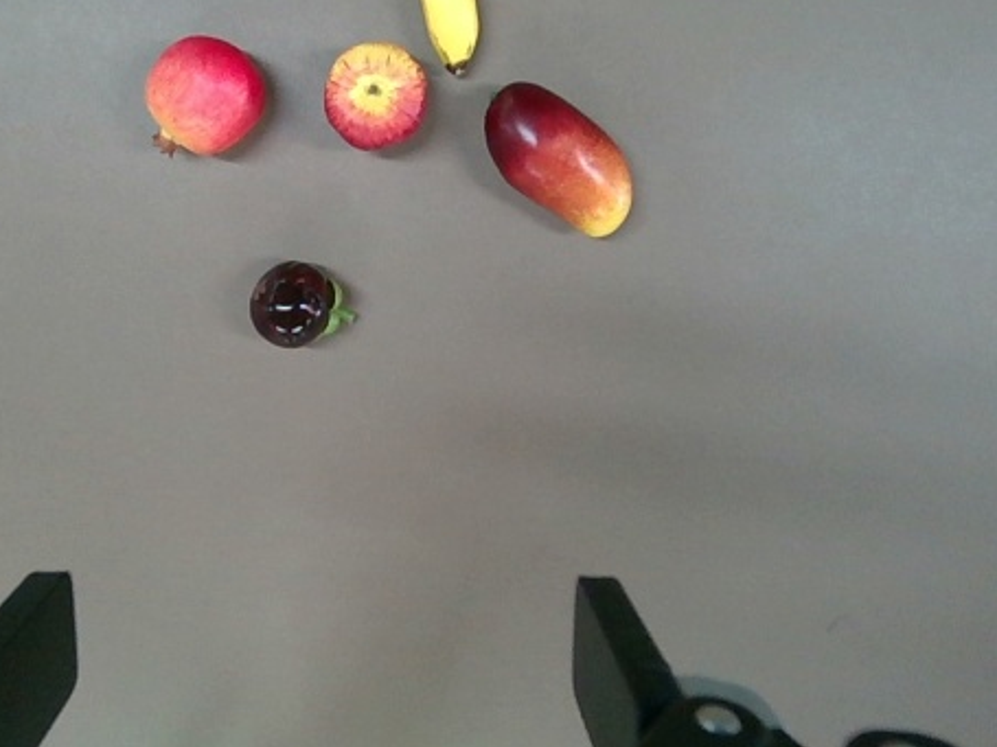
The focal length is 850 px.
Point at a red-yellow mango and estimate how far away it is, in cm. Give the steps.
Position in the image: (559, 161)
Endpoints: (490, 106), (630, 212)
Size in the image = sqrt((630 - 490)^2 + (212 - 106)^2) = 176 px
Physical size ≈ 12.0 cm
Depth = focal length * physical size / size in the image = 850 * 12.0 / 176 = 58.0 cm
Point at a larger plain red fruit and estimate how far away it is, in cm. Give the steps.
Position in the image: (209, 95)
Endpoints: (150, 75), (261, 117)
Size in the image = sqrt((261 - 150)^2 + (117 - 75)^2) = 119 px
Physical size ≈ 7.7 cm
Depth = focal length * physical size / size in the image = 850 * 7.7 / 119 = 55.0 cm
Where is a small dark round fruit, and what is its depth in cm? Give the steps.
Position in the image: (292, 305)
Endpoints: (252, 323), (338, 284)
Size in the image = sqrt((338 - 252)^2 + (323 - 284)^2) = 94 px
Physical size ≈ 6.6 cm
Depth = focal length * physical size / size in the image = 850 * 6.6 / 94 = 59.7 cm
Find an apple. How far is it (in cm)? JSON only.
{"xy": [377, 99], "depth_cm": 55.4}
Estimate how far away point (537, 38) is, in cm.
60.2
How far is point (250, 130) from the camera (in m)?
0.626
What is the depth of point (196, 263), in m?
0.645
